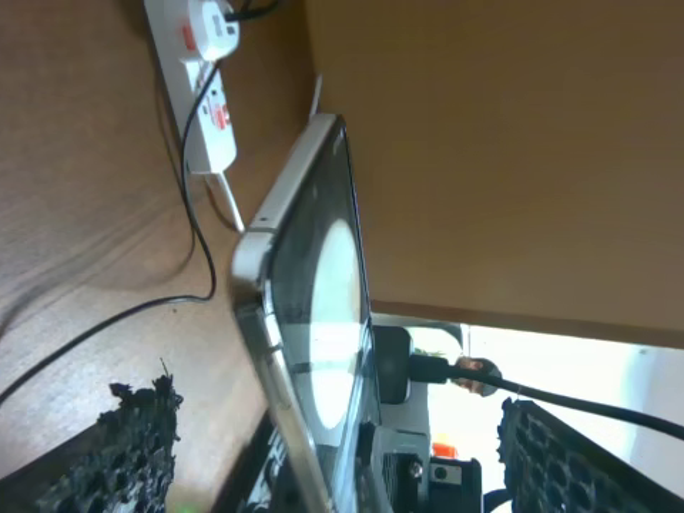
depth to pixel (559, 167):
71.8 cm
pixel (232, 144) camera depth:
47.6 cm
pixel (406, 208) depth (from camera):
83.3 cm
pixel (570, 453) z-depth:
7.3 cm
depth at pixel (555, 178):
72.7 cm
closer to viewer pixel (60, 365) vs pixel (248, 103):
Pixel (60, 365)
